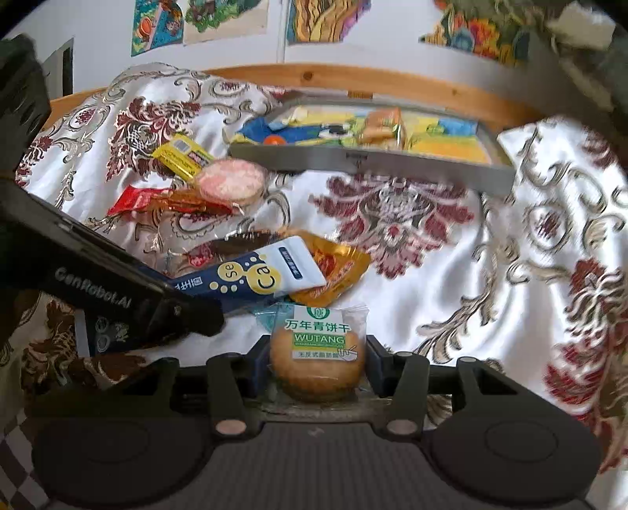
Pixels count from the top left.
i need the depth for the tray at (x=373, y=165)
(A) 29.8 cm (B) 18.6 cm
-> A
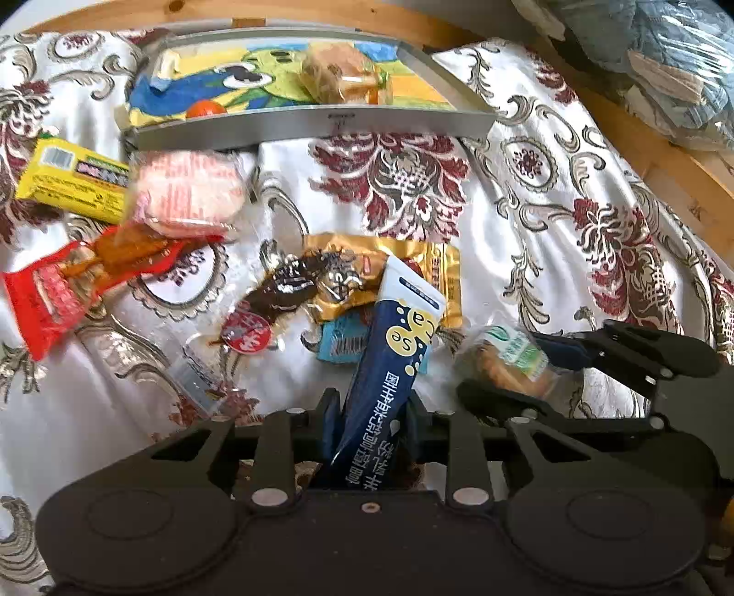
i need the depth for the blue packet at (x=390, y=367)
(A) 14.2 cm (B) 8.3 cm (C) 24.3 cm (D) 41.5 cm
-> A
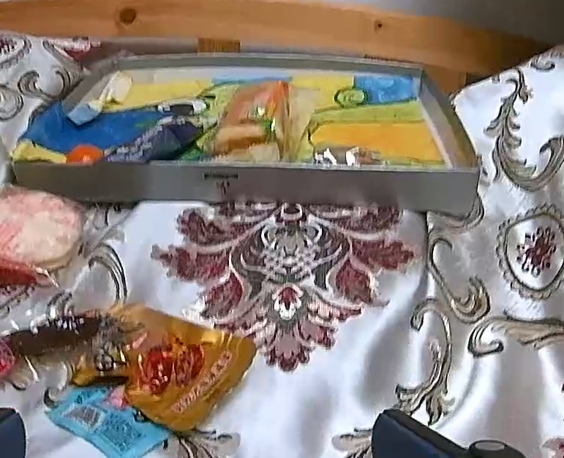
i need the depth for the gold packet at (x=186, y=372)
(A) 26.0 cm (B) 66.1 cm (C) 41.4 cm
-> A
